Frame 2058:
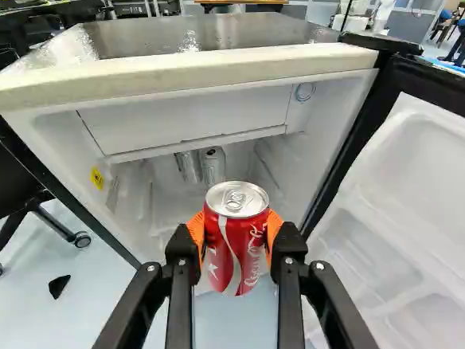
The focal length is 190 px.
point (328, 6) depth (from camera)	256 centimetres
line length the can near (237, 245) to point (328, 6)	353 centimetres
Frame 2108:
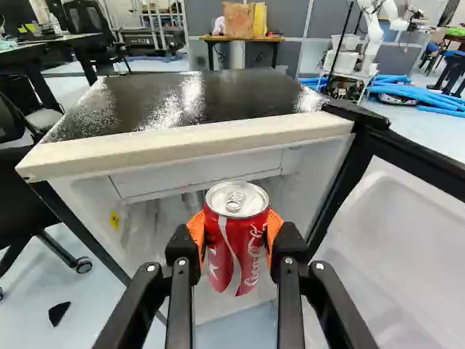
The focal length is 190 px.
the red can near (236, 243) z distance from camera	15 centimetres
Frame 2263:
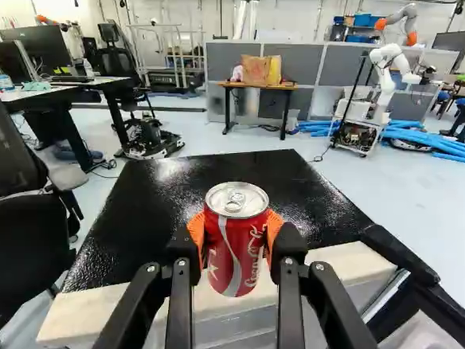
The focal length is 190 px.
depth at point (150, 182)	40 centimetres
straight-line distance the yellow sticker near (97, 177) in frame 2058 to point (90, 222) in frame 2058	7 centimetres
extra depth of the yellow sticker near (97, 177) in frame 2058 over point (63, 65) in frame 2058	9 centimetres
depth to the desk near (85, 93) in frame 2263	169 centimetres
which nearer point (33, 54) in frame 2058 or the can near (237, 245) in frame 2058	the can near (237, 245) in frame 2058
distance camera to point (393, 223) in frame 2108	26 centimetres
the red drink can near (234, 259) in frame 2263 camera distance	16 centimetres
